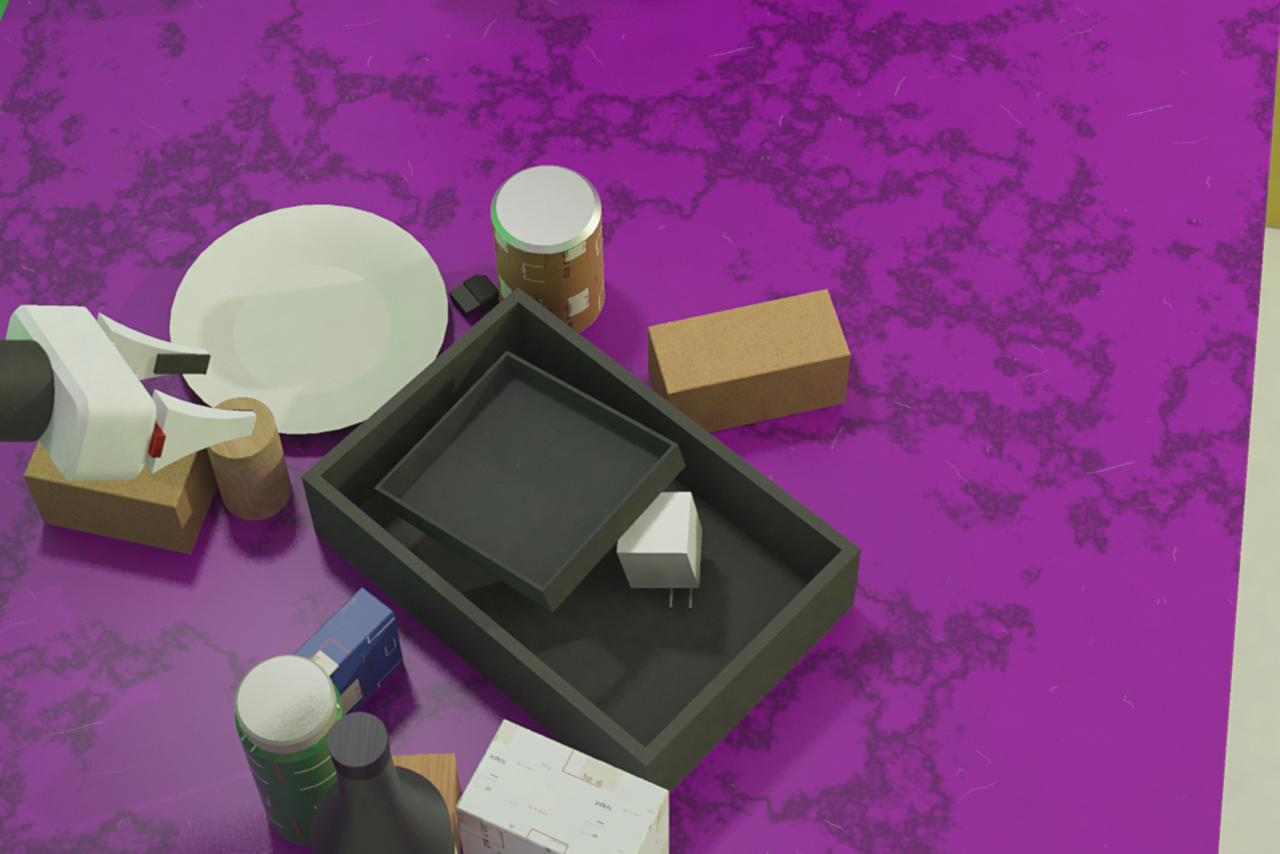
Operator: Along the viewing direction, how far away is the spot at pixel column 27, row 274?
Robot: 176 centimeters
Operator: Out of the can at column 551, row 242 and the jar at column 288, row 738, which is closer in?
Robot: the jar
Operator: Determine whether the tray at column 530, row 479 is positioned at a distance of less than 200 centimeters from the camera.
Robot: yes
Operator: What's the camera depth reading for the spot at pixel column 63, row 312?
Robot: 132 centimeters
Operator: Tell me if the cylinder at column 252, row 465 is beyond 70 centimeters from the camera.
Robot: yes
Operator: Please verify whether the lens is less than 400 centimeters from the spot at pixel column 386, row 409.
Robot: yes
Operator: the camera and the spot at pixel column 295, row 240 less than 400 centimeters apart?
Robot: yes
